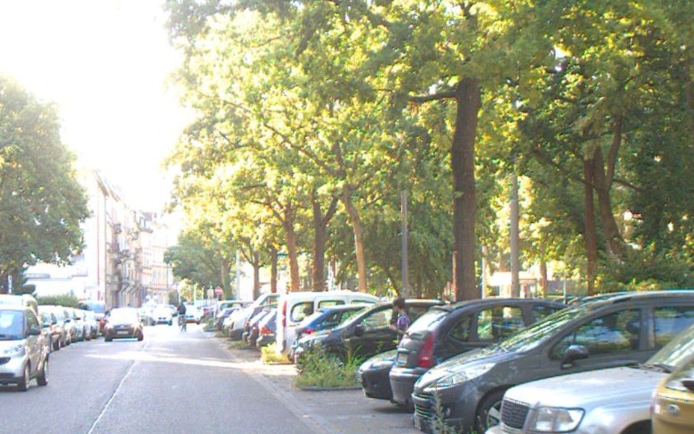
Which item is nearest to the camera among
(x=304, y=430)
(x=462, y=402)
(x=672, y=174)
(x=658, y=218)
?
(x=462, y=402)

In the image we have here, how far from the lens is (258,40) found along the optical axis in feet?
130

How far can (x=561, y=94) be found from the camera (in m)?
35.1

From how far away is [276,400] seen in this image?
839 inches

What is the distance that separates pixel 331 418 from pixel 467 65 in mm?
7126

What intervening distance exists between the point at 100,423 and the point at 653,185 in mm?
22939

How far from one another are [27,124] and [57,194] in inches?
157

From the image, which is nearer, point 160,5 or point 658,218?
point 160,5

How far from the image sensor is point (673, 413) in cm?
735

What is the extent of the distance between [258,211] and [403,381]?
4515cm

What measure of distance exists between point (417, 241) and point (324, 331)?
3582 cm

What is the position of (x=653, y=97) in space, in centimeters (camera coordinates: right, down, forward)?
(795, -296, 3587)

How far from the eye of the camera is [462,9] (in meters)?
25.3

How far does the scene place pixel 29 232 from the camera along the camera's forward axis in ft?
241

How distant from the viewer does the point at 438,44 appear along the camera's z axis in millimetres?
23706

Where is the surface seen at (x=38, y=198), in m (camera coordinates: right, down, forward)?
(-17.76, -1.08, 75.29)

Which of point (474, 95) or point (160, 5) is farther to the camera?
point (474, 95)

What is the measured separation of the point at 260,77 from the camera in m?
36.6

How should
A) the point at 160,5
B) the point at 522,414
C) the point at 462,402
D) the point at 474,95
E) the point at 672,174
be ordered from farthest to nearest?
the point at 672,174
the point at 474,95
the point at 160,5
the point at 462,402
the point at 522,414

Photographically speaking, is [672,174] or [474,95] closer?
[474,95]

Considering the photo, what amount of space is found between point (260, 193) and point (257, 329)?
14.7 meters

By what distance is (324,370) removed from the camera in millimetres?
24265

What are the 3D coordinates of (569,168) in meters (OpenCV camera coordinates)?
(6.20, -1.26, 38.07)
